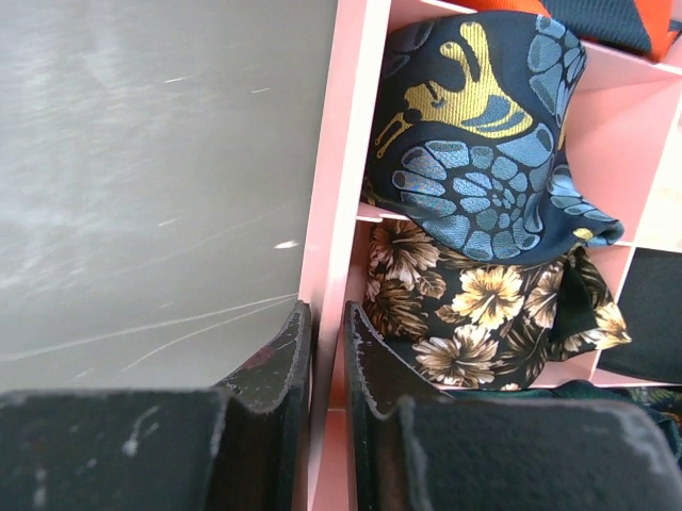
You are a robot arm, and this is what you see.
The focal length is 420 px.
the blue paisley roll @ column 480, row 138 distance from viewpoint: 11.3 centimeters
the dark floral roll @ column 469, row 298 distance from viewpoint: 13.7 centimeters
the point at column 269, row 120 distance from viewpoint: 17.1 centimeters
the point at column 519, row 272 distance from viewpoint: 13.6 centimeters
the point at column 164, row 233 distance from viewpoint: 17.4 centimeters
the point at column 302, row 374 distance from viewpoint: 8.9 centimeters
